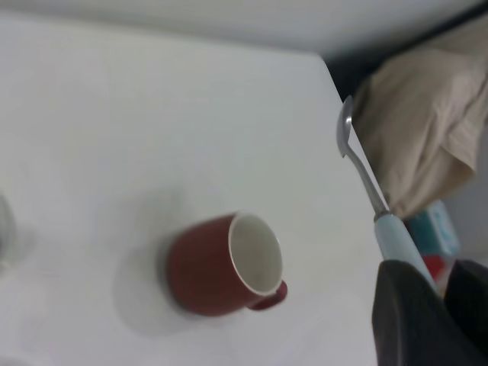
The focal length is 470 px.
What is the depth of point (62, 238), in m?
0.38
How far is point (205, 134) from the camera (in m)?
0.57
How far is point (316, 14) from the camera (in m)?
0.78
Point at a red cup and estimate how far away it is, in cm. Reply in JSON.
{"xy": [224, 263], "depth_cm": 39.3}
